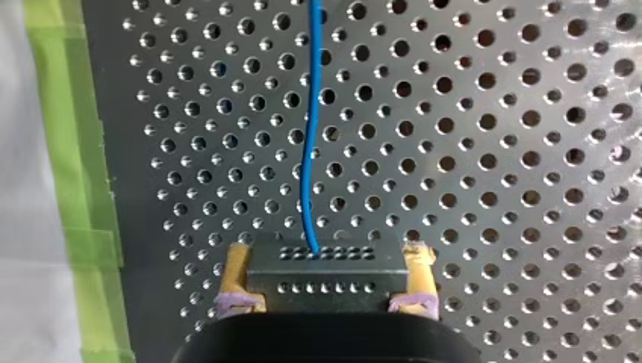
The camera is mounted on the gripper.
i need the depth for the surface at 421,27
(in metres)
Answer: 0.228 m
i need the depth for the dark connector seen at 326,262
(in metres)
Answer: 0.116 m
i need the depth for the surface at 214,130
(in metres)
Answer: 0.264 m
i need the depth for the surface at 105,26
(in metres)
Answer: 0.263 m
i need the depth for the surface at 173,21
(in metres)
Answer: 0.253 m
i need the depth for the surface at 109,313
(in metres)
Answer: 0.316 m
